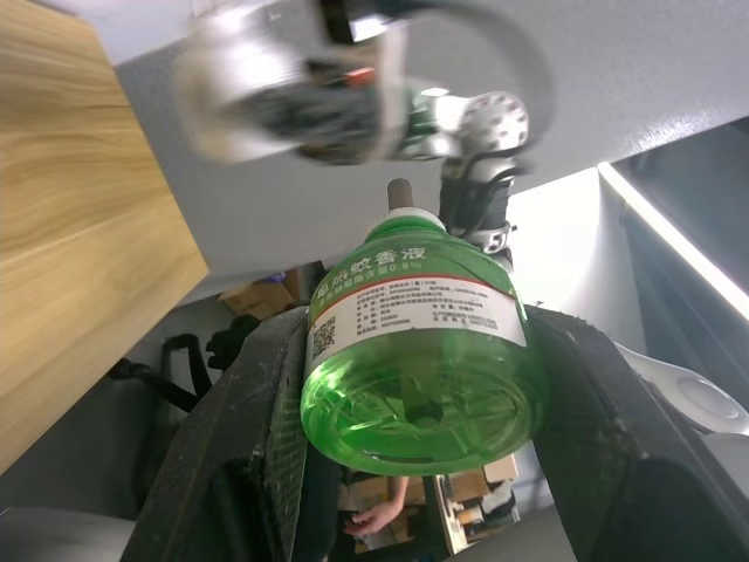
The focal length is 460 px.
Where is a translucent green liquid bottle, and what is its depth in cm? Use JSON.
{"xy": [425, 383], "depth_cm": 7.2}
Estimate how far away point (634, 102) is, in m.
0.813
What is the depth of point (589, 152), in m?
0.872
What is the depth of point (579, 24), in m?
0.710
